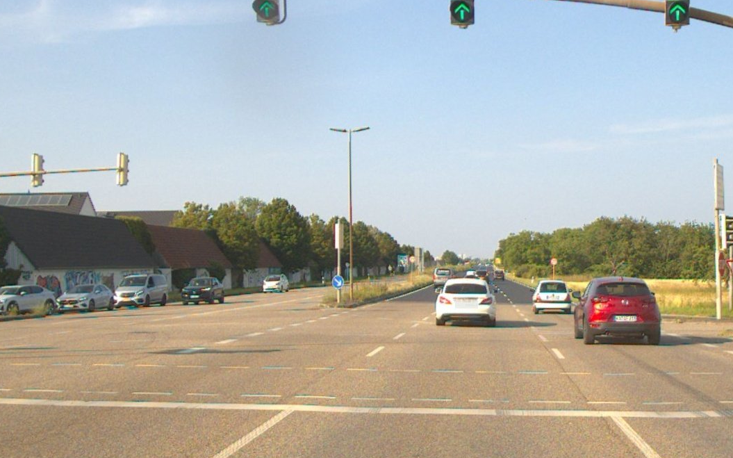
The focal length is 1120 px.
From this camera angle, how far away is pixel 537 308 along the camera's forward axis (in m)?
47.2

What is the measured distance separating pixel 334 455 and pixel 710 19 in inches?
437

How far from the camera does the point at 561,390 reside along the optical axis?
15.9 m

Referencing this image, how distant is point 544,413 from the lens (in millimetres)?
13127

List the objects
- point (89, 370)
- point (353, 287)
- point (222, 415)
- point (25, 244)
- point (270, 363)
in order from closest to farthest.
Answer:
1. point (222, 415)
2. point (89, 370)
3. point (270, 363)
4. point (353, 287)
5. point (25, 244)

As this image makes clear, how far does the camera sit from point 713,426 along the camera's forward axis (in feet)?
39.5

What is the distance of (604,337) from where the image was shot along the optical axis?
81.4 ft

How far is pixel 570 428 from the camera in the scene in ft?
39.1

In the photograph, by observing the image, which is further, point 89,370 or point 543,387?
point 89,370

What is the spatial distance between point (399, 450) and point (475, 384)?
6568mm

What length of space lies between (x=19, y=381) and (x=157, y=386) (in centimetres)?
226

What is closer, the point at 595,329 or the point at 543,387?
the point at 543,387

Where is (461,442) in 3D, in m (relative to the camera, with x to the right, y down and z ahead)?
(0.92, 1.96, 10.74)

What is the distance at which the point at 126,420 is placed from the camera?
12.3 m

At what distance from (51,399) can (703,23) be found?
11.3 meters

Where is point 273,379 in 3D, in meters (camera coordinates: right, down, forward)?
(-1.43, 2.21, 17.45)

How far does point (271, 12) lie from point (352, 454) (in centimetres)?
1065

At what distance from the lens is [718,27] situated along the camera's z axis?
1790 centimetres

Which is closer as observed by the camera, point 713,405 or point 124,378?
point 713,405

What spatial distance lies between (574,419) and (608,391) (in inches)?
131

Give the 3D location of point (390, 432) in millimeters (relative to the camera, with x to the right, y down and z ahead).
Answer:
(252, 1992, 11456)

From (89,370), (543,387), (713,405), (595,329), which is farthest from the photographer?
(595,329)

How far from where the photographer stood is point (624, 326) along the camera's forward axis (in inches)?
964
